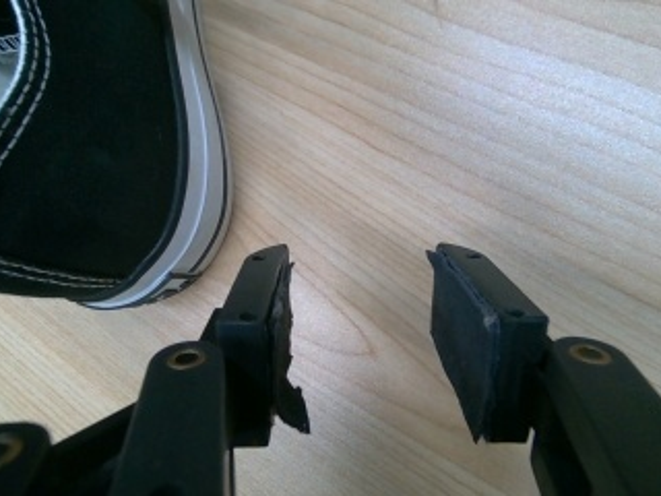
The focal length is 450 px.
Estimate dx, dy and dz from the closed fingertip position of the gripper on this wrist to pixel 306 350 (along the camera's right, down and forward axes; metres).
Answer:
(-0.015, 0.026, 0.029)

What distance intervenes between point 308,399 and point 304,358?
1.3 centimetres

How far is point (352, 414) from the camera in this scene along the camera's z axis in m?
0.138

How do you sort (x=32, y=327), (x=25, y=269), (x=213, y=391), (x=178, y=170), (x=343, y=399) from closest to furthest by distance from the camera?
1. (x=213, y=391)
2. (x=25, y=269)
3. (x=178, y=170)
4. (x=343, y=399)
5. (x=32, y=327)

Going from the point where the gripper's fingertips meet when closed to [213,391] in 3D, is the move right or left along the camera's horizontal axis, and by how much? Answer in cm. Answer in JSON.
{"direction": "left", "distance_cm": 2.4}

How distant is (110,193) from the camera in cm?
10.2

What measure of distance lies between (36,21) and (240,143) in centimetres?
6.6

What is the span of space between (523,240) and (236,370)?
0.094 metres

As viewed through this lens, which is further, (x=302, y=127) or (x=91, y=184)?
(x=302, y=127)

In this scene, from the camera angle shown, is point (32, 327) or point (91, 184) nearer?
point (91, 184)

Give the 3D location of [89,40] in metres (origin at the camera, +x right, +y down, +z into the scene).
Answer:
(-0.056, -0.048, 0.102)

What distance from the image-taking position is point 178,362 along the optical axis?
0.070 metres

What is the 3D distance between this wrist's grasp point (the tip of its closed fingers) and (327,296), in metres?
0.031

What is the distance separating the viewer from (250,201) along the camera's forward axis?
14.8cm

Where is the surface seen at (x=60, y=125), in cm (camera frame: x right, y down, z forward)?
(-5.7, -2.6, 9.3)

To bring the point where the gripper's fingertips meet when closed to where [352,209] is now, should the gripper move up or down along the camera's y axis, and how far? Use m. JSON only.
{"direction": "up", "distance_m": 0.018}

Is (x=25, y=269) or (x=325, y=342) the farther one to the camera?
(x=325, y=342)

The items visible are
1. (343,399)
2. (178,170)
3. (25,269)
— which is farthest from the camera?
(343,399)

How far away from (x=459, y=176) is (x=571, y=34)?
51mm

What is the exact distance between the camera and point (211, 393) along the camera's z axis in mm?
61

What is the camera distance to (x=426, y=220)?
13.6 centimetres

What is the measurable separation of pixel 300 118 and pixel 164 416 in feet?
0.359

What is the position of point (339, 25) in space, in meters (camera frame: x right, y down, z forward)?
(0.003, -0.072, 0.144)

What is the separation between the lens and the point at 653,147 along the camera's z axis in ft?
0.407

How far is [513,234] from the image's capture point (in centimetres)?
13.1

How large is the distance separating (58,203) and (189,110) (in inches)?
1.75

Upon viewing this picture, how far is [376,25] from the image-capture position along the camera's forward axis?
0.142m
